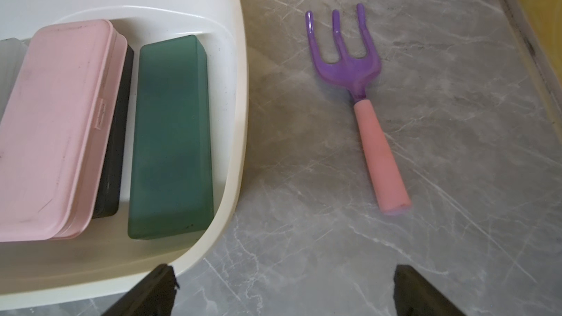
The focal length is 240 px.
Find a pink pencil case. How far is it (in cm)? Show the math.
Pixel: (46, 129)
Opposite edges: (20, 241), (99, 19)
Span in pixels = √((99 − 20)² + (241 − 19)²) = 236 px
Physical span ≈ 20.3 cm
Distance from the camera = focal length × physical span / span in pixels = 240 × 20.3 / 236 = 20.6 cm
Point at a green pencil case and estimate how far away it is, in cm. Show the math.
Pixel: (169, 136)
Opposite edges: (170, 236), (182, 37)
Span in pixels = √((182 − 170)² + (236 − 37)²) = 199 px
Physical span ≈ 19.8 cm
Distance from the camera = focal length × physical span / span in pixels = 240 × 19.8 / 199 = 23.9 cm
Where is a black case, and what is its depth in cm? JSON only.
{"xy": [115, 157], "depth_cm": 24.5}
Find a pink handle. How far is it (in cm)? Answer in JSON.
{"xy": [365, 107], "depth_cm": 23.5}
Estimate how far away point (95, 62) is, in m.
0.232
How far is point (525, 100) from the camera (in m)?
0.240
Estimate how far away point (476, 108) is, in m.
0.243
